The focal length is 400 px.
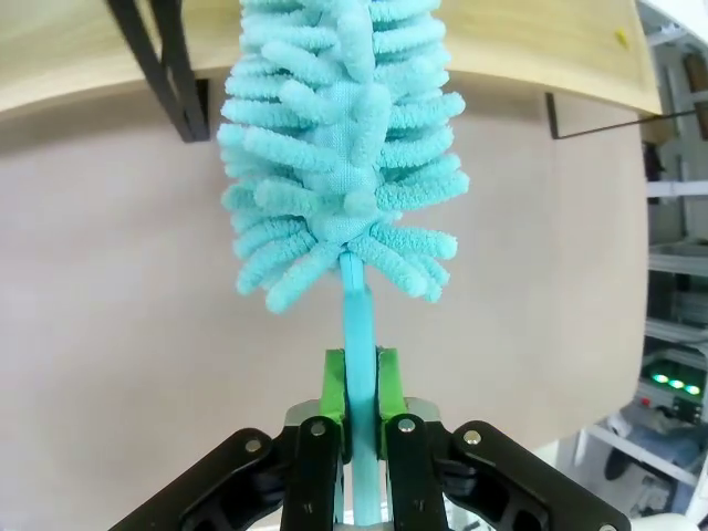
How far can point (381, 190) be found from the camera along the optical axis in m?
0.116

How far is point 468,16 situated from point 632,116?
17.19 inches

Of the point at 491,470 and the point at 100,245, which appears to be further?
the point at 100,245

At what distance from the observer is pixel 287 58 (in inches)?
3.74

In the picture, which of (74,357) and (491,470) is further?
(74,357)

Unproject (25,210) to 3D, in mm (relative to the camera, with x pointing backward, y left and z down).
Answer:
(-282, 307, -57)

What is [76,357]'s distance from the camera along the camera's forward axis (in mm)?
312

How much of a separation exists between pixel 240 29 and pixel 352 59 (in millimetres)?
124

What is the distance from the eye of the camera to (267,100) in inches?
4.07

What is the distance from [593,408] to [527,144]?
398 mm

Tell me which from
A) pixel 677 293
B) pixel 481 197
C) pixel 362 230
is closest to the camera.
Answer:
pixel 362 230

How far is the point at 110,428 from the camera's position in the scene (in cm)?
32.6

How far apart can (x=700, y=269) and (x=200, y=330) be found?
61.82 inches

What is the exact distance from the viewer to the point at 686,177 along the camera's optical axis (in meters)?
1.843

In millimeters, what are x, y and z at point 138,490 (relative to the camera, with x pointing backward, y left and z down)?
(-339, 230, 233)

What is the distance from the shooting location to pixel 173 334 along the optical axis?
13.27 inches

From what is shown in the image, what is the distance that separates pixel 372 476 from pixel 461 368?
33.0 cm

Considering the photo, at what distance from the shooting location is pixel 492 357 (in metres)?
0.437

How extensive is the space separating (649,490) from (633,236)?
7.522ft

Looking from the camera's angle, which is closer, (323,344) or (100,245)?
(100,245)

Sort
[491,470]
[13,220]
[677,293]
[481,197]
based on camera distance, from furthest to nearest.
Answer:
[677,293] > [481,197] > [13,220] > [491,470]

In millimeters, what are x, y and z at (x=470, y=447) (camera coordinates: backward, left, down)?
(-93, -30, 45)

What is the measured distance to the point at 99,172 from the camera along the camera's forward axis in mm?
302
